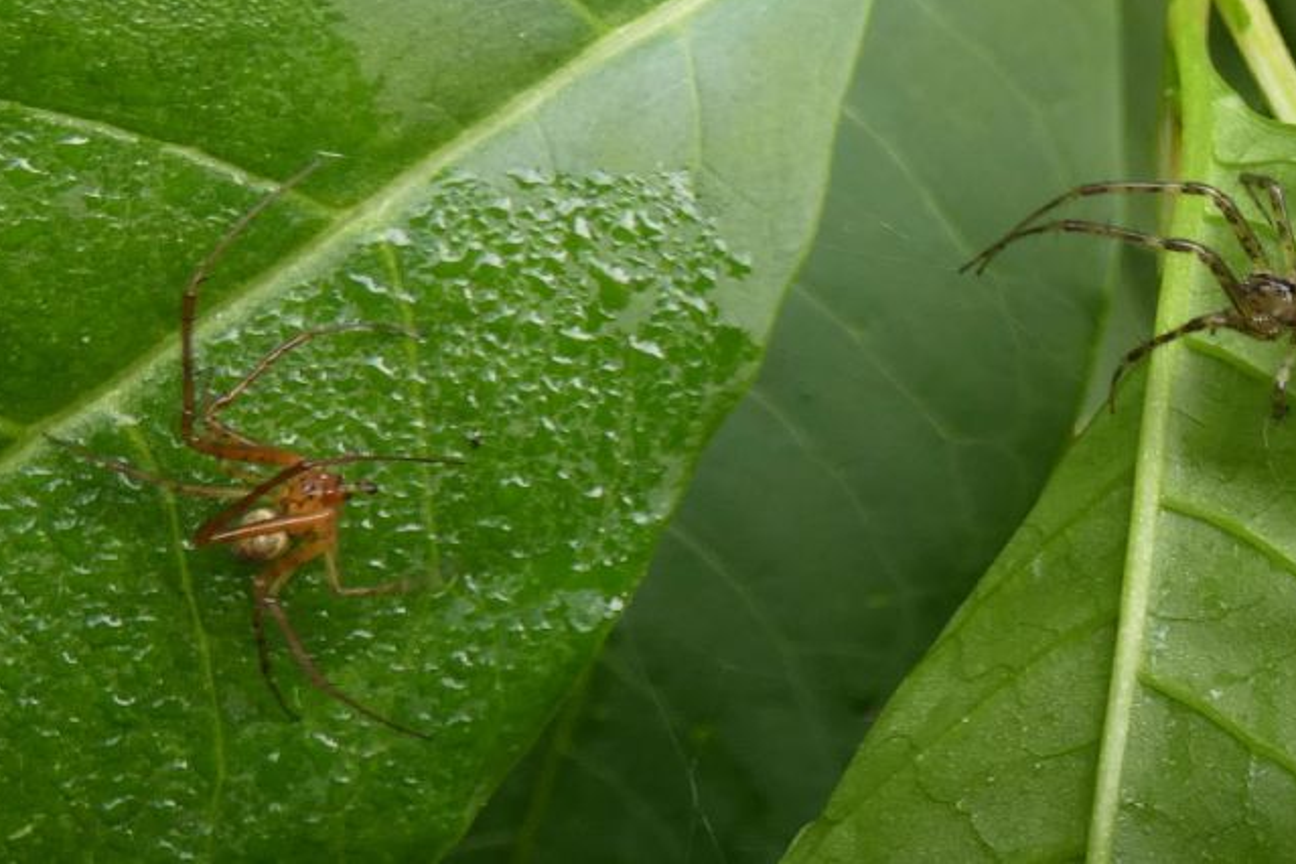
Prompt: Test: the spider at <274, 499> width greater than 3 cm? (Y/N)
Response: N

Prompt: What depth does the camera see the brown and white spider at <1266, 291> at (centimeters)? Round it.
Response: 11 cm

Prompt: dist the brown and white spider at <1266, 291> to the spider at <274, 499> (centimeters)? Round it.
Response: 4 cm

